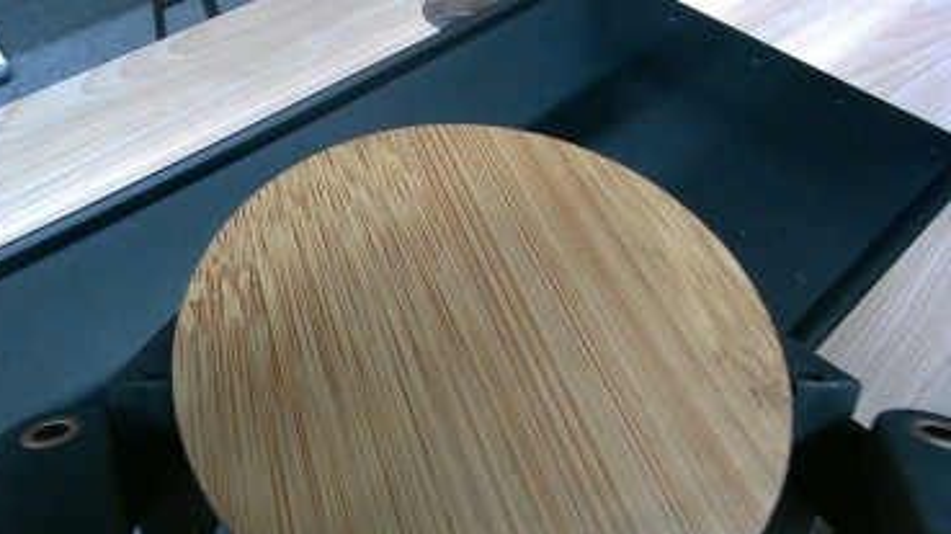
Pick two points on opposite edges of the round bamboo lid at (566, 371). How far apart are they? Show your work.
Actual size ≈ 7.7 cm
Edge pixels: (173, 371), (787, 371)
Apparent size = 787 - 173 = 614 px
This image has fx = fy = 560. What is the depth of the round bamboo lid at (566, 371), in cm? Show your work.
Distance = focal length × actual size / apparent size = 560 × 7.7 / 614 = 7.0 cm
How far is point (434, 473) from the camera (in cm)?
6.3
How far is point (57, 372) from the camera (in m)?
0.173
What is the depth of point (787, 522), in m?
0.080
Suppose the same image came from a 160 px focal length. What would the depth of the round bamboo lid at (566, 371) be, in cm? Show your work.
Distance = focal length × actual size / apparent size = 160 × 7.7 / 614 = 2.0 cm
